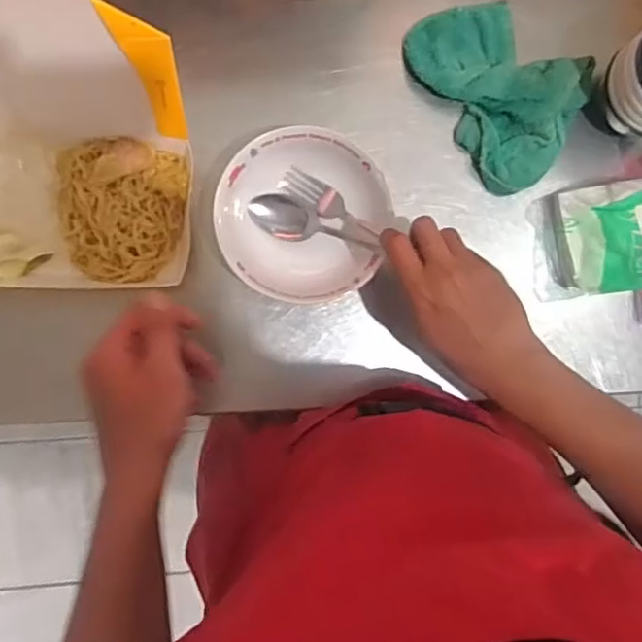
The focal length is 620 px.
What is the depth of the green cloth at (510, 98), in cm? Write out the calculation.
Edge pixels: (427, 15), (538, 181)
True span ≈ 18.7 cm
Span in pixels = √((538 - 427)² + (181 - 15)²) = 200 px
Distance from the camera = focal length · true span / span in pixels = 620 · 18.7 / 200 = 58.0 cm
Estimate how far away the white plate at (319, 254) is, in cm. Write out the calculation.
Edge pixels: (212, 219), (401, 219)
True span ≈ 16.4 cm
Span in pixels = 401 - 212 = 189 px
Distance from the camera = focal length · true span / span in pixels = 620 · 16.4 / 189 = 53.8 cm
